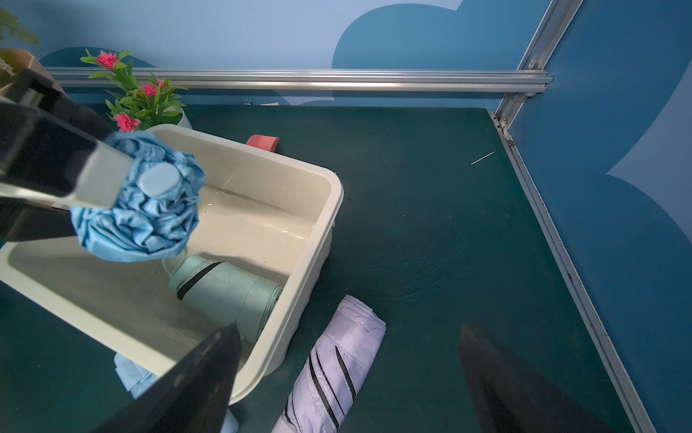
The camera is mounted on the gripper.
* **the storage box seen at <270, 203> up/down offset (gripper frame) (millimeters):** down by 72
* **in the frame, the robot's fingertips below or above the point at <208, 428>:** above
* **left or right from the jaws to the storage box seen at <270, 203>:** left
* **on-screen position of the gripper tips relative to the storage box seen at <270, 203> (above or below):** below
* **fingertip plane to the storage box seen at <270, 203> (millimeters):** 267
